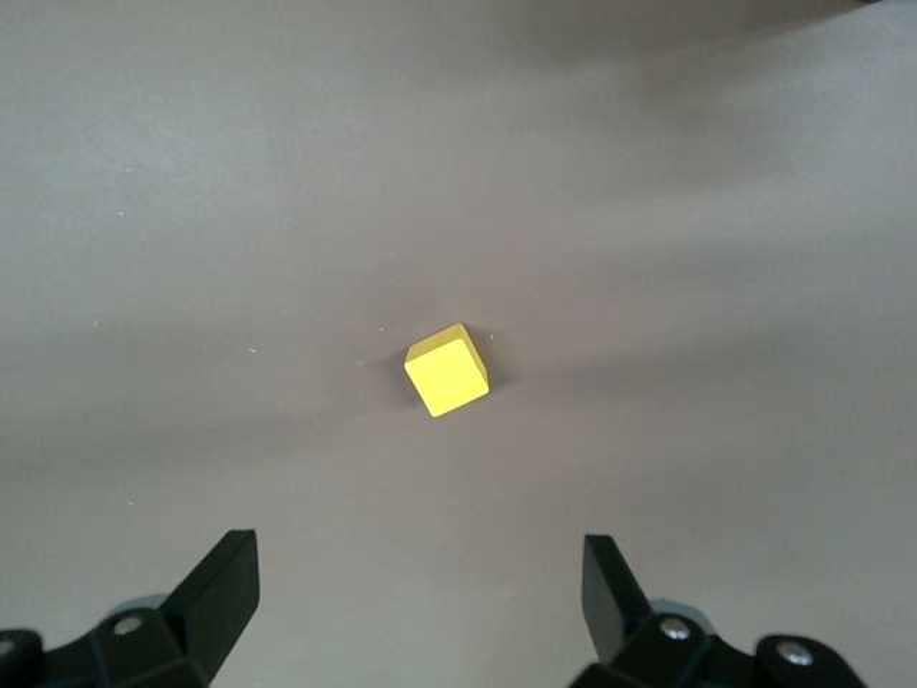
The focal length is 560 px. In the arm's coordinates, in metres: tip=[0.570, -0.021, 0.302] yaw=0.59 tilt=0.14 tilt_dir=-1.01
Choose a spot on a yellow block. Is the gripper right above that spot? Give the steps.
Yellow block: pixel (447, 371)
Going straight down, the gripper lands at: (445, 334)
Error right in the image ~ 0.001 m
Error up in the image ~ -0.025 m
Image right, in the arm's axes = (cos(yaw), sin(yaw)) = (cos(0.59), sin(0.59)) = (0.831, 0.556)
Image up, in the arm's axes = (-sin(yaw), cos(yaw)) = (-0.556, 0.831)
Move = error right * image right + error up * image up = 0.001 * (0.831, 0.556) + (-0.025) * (-0.556, 0.831) = (0.015, -0.020) m
New position = tip + move = (0.570, -0.021) + (0.015, -0.020) = (0.585, -0.041) m
Distance to move = sqrt(0.015**2 + (-0.020)**2) = 0.025 m
Lined up (within 0.02 m)? 0.025 >= 0.02, so no
